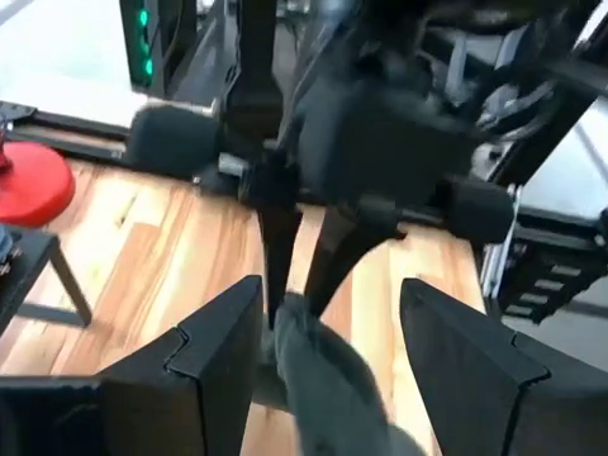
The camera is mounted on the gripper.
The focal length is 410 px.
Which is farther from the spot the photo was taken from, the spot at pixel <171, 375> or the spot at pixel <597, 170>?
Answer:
The spot at pixel <597, 170>, by depth.
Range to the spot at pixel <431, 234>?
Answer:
I'd estimate 24.6 inches.
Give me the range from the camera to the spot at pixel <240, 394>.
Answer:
Roughly 3.1 inches.
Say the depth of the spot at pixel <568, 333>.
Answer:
I'd say 61.9 inches.
